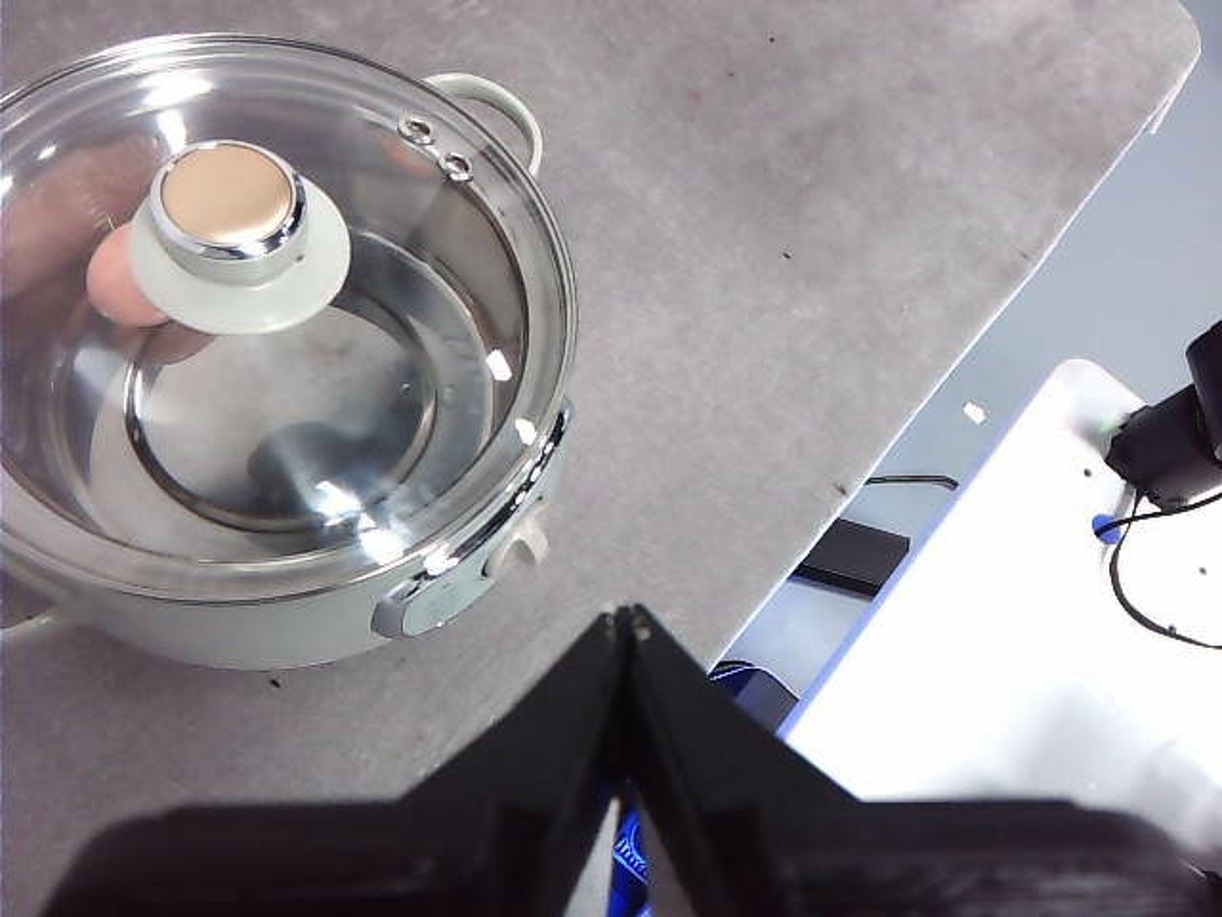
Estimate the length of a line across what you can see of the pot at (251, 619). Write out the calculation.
Actual size ≈ 26.5 cm
Edge pixels: (289, 41), (289, 669)
Size in the image = 669 − 41 = 628 px
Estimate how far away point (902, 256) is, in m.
0.591
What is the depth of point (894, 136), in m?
0.631
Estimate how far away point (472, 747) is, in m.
0.089
